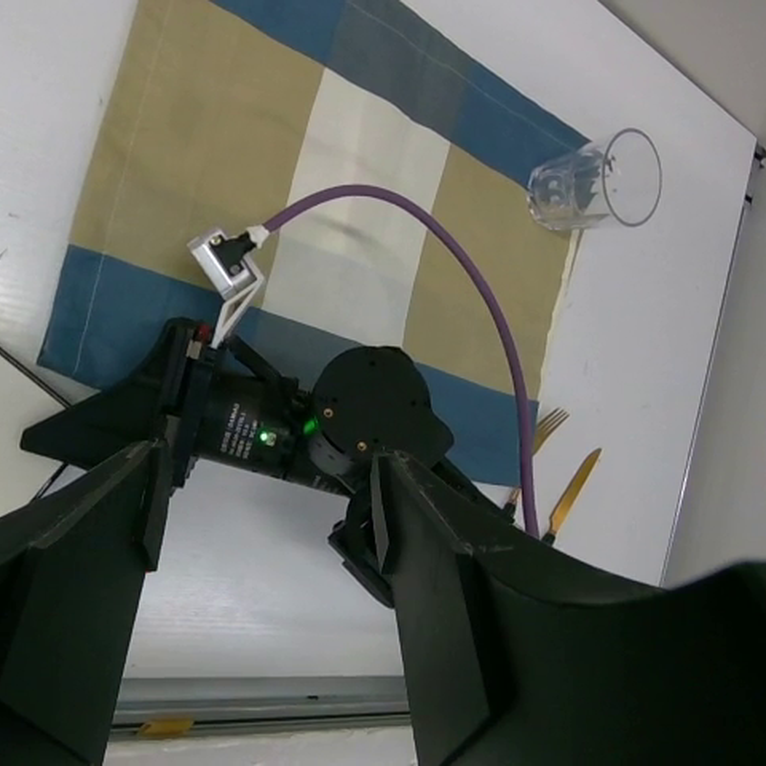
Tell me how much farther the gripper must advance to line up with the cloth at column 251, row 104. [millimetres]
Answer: 368 millimetres
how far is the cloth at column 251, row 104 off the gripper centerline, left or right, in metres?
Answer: 0.027 metres to the left
